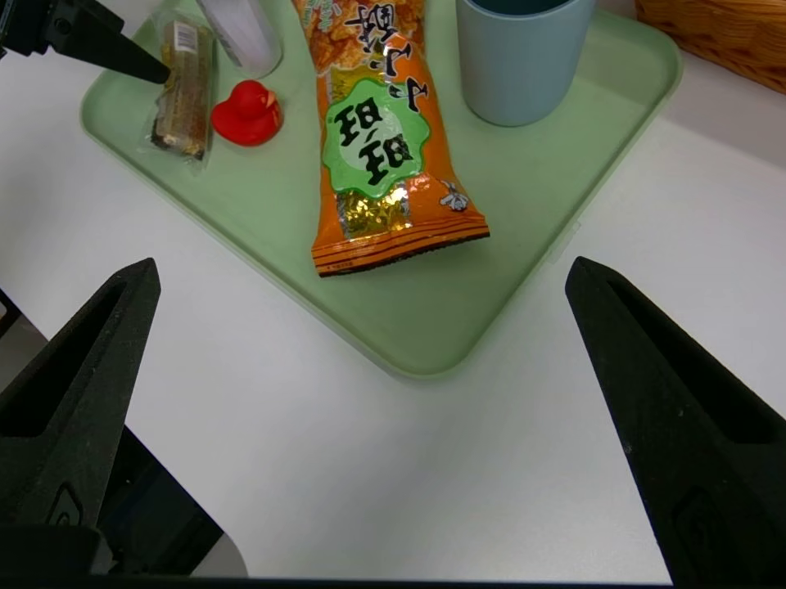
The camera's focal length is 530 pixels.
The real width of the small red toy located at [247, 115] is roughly 0.047m.
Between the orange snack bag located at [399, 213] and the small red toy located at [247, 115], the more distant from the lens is the small red toy.
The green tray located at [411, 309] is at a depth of 0.333m.
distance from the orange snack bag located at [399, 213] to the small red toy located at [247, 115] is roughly 0.136m
